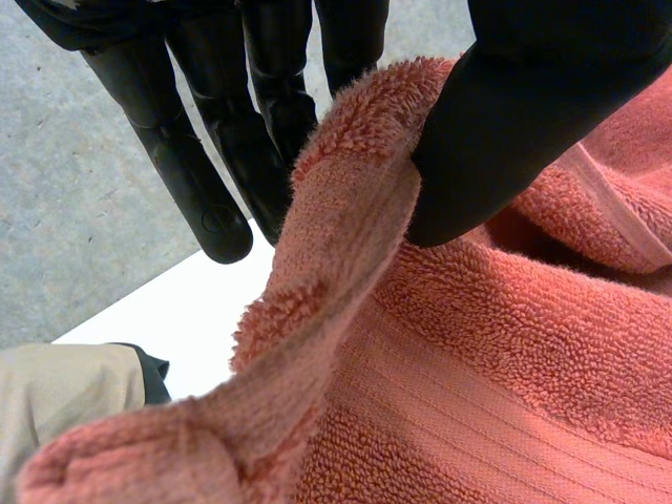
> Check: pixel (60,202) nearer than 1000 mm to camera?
Yes.
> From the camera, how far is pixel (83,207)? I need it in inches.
22.6 in.
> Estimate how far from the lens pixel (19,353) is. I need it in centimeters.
30.1 cm.
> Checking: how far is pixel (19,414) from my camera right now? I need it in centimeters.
24.7 cm.
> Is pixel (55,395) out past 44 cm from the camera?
No.
